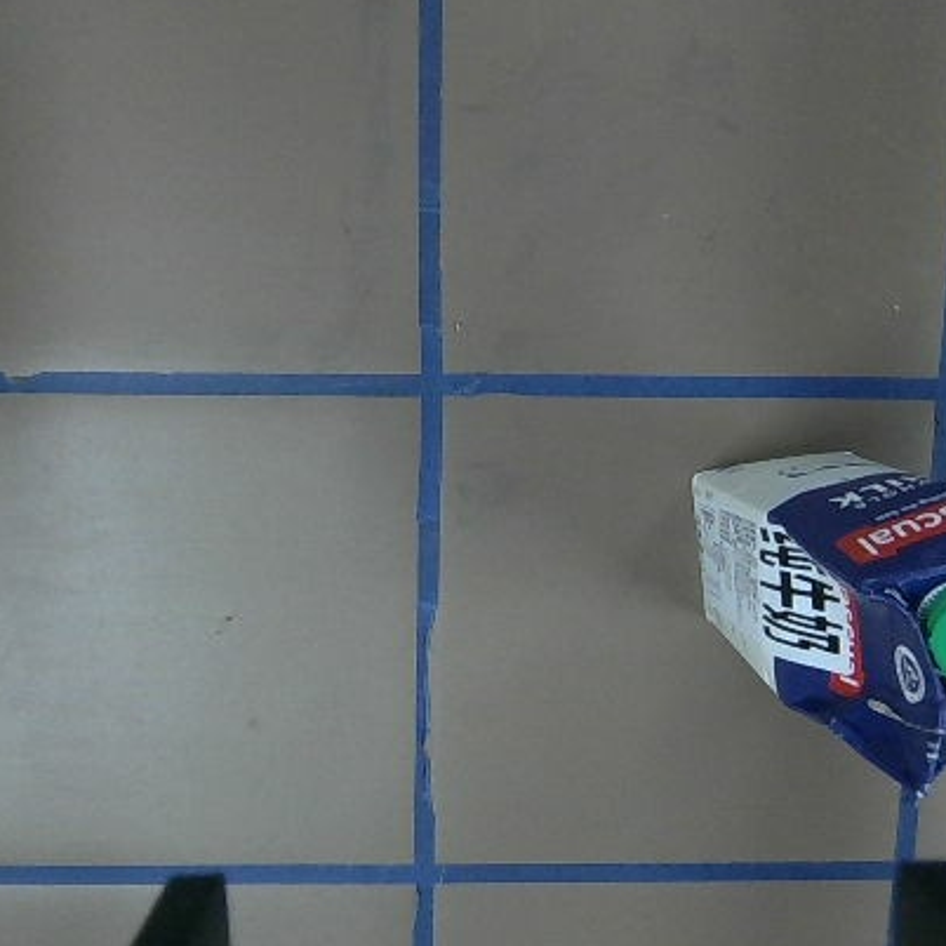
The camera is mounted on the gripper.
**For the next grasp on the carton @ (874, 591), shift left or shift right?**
Right

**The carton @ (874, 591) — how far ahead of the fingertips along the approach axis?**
16.7 centimetres

